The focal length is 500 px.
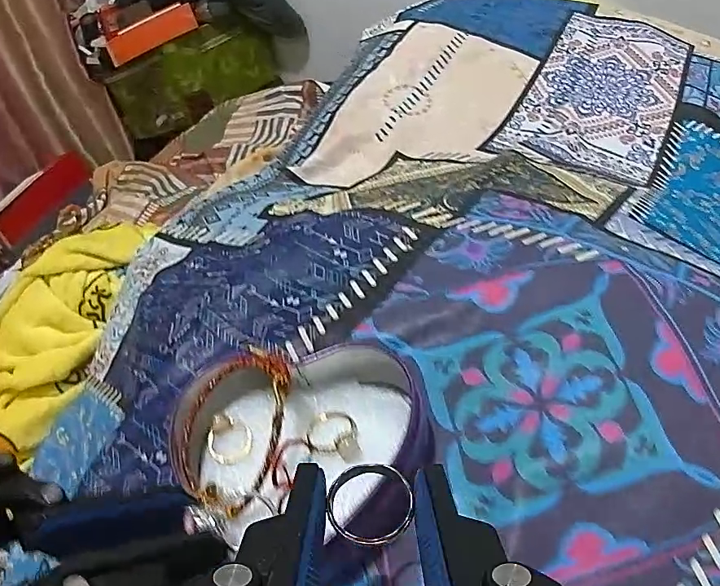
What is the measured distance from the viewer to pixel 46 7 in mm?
1350

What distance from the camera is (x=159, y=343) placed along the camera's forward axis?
28.8cm

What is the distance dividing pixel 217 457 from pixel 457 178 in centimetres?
26.4

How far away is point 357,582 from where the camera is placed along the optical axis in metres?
0.159

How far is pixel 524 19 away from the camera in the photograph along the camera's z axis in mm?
569

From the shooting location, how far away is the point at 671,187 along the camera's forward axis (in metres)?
0.386

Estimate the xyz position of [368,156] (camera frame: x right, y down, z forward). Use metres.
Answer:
(0.008, -0.137, 0.493)

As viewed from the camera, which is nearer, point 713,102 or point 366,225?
point 366,225

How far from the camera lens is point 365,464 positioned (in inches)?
6.31

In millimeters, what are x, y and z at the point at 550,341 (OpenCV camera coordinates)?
(81, 19, 203)

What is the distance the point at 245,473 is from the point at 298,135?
1.481ft

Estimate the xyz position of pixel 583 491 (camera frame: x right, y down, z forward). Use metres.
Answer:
(0.082, 0.070, 0.159)

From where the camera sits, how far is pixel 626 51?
50.6cm

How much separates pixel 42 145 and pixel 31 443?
1.542m

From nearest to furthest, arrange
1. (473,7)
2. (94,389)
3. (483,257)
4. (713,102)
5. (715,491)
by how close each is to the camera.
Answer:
1. (715,491)
2. (483,257)
3. (94,389)
4. (713,102)
5. (473,7)

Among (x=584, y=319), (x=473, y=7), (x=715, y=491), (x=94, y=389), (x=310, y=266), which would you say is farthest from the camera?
(x=473, y=7)

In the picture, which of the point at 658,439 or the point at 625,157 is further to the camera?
the point at 625,157

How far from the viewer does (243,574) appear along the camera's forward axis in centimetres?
7.3

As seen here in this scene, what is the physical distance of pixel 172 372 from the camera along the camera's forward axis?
9.79 inches

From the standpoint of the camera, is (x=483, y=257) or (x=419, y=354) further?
(x=483, y=257)

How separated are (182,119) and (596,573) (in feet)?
5.332

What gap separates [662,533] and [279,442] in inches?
5.85

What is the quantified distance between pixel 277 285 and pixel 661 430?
0.675ft
